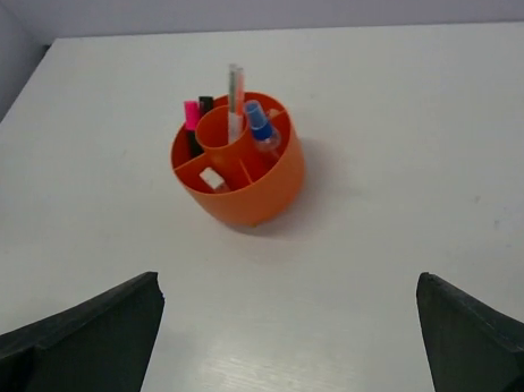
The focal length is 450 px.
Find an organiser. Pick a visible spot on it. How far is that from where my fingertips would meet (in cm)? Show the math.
Where the fingertips would meet: pixel (287, 284), depth: about 14.9 cm
Organiser: pixel (263, 190), depth: about 48.0 cm
Forward = object depth - fingertip depth = 48.0 - 14.9 = 33.1 cm
Right of the fingertips: about -3.8 cm
Down from the fingertips: about -5.8 cm
Straight-line distance = sqrt(forward^2 + right^2 + down^2) = sqrt(33.1^2 + (-3.8)^2 + (-5.8)^2) = 33.8 cm
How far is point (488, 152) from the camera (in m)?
0.529
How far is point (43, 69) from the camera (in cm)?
81.9
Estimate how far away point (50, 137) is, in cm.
72.4
